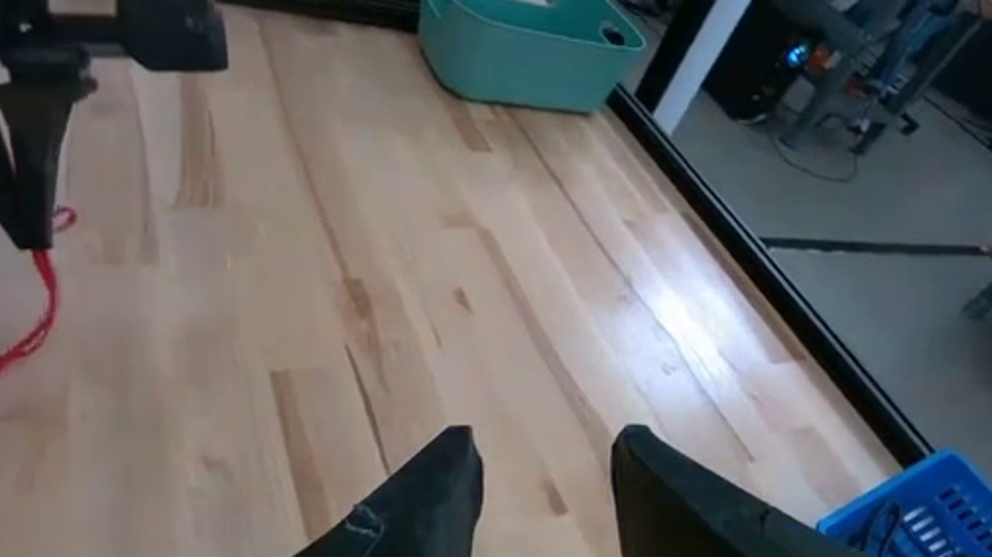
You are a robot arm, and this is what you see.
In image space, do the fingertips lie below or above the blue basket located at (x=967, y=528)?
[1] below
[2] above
2

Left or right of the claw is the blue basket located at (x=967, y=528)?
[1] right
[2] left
1

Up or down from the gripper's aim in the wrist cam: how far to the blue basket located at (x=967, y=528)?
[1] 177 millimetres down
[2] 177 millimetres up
1

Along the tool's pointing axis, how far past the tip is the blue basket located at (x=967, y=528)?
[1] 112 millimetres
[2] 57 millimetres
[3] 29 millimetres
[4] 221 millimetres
4

